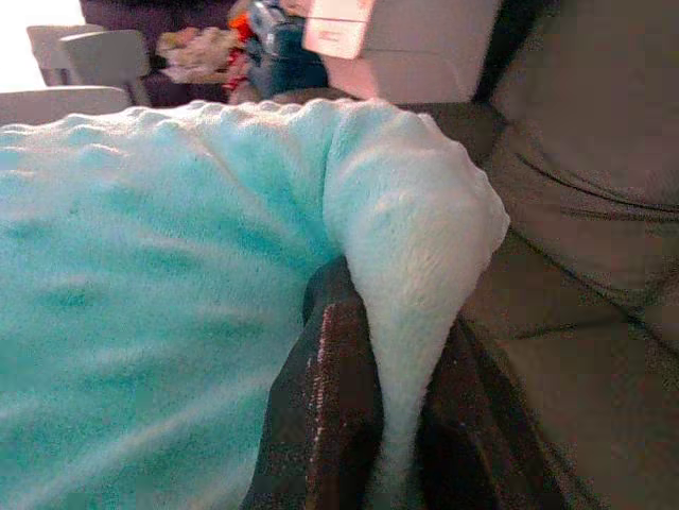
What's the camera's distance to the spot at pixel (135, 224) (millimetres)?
102 mm

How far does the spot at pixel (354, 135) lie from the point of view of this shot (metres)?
0.104 m

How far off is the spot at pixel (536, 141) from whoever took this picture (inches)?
38.7 in

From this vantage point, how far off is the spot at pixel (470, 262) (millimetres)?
67 mm

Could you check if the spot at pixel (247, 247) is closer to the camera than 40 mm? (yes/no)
no

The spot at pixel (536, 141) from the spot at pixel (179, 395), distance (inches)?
41.7 in

